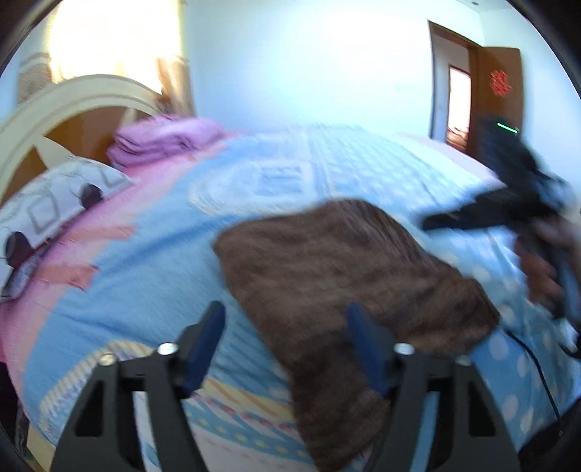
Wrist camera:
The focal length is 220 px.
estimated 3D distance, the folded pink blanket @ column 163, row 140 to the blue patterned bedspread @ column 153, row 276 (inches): 31.7
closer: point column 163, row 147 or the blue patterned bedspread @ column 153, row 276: blue patterned bedspread @ column 153, row 276
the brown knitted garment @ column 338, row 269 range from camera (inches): 8.1
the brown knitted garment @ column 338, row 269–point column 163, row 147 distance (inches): 36.9
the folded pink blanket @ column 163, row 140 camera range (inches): 30.9
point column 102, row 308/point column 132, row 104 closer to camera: point column 102, row 308
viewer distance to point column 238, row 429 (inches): 4.9
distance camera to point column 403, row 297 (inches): 6.4
